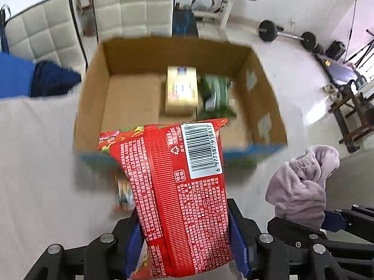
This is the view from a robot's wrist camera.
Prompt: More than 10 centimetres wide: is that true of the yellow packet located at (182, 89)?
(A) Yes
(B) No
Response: B

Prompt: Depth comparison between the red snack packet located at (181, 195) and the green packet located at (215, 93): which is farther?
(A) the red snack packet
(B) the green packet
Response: B

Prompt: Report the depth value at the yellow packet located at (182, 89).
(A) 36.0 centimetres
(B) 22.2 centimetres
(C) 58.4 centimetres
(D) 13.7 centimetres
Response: A

